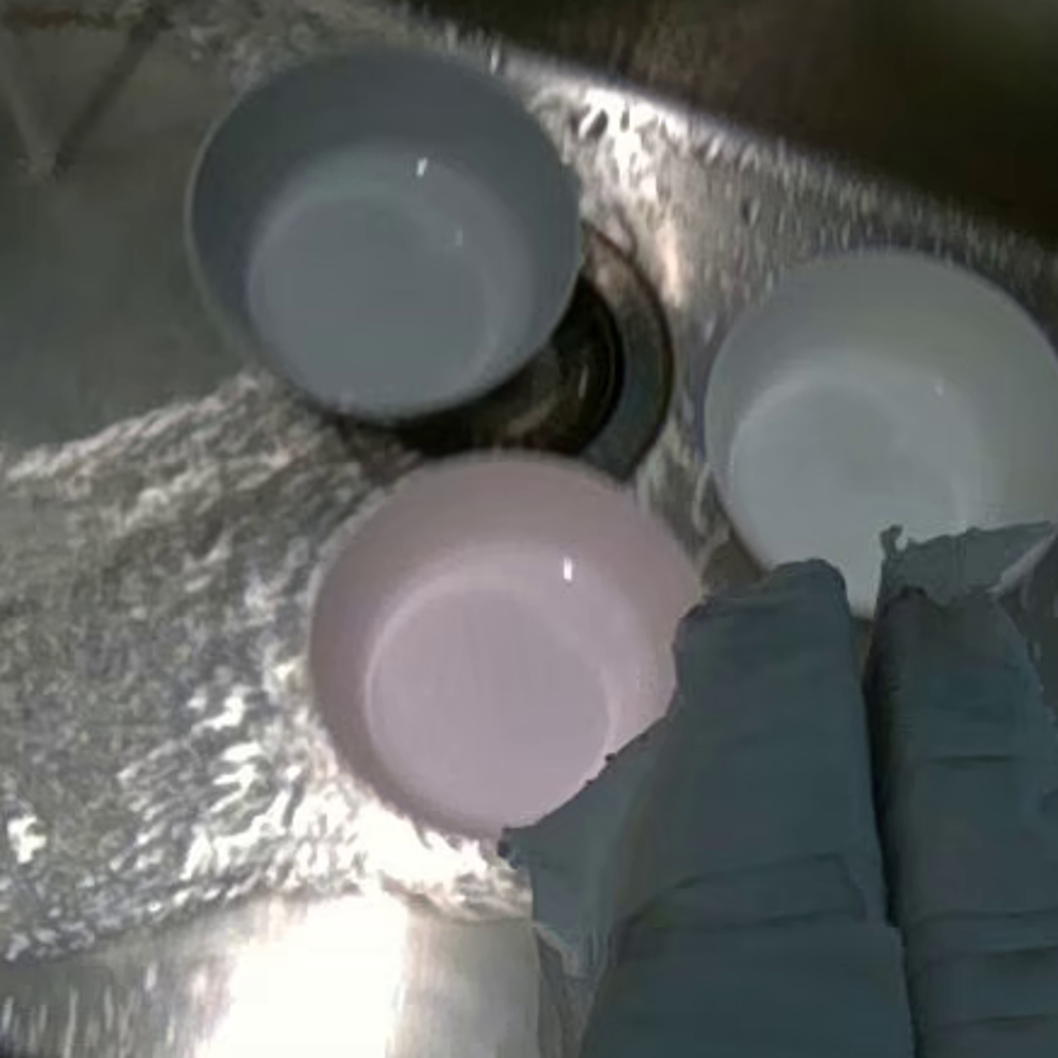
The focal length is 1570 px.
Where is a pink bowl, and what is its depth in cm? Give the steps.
Location: (495, 642)
Opposite edges: (353, 772), (634, 491)
Size in pixels = sqrt((634 - 353)^2 + (772 - 491)^2) = 397 px
True size ≈ 12.4 cm
Depth = focal length * true size / size in pixels = 1570 * 12.4 / 397 = 49.0 cm
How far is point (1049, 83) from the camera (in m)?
0.482
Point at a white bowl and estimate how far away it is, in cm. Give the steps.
Location: (894, 420)
Opposite edges: (718, 487), (1052, 344)
Size in pixels = sqrt((1052 - 718)^2 + (487 - 344)^2) = 363 px
True size ≈ 11.9 cm
Depth = focal length * true size / size in pixels = 1570 * 11.9 / 363 = 51.5 cm
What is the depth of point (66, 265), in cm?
51.2
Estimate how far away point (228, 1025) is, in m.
0.473
